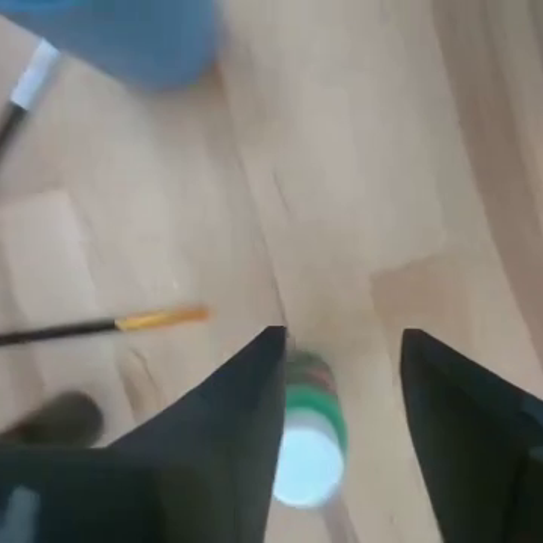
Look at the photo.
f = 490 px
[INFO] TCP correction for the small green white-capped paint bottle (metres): left: 0.01 and down: 0.05
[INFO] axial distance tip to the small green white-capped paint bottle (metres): 0.03
